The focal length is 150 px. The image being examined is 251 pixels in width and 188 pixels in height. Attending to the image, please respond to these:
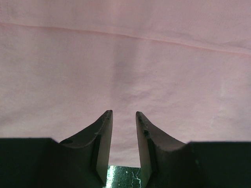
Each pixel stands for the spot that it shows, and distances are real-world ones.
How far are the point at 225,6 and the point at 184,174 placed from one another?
0.204 meters

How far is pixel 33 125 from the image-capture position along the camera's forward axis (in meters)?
0.200

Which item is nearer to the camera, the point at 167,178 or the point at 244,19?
the point at 167,178

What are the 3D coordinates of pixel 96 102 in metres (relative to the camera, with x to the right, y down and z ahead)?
(-0.038, 0.008, 0.196)

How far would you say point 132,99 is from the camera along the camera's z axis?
20.0 cm

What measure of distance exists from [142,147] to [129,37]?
0.415 feet

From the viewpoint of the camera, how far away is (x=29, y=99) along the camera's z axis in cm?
18.7

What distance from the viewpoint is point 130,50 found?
0.178m

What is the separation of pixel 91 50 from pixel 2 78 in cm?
10.8

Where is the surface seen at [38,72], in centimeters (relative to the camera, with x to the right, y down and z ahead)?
(-10.2, -2.7, 17.6)

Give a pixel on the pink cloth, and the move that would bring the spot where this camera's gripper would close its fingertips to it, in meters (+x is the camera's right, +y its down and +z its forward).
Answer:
(125, 66), offset (0.001, -0.054, 0.035)

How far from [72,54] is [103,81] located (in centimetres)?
4.6

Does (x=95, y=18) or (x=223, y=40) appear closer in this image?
(x=95, y=18)

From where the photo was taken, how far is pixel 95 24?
0.539 ft

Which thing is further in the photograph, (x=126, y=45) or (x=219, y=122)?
(x=219, y=122)

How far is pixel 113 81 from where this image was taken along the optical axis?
189 mm

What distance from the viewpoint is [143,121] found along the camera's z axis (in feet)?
0.371

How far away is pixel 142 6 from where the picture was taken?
0.162 metres
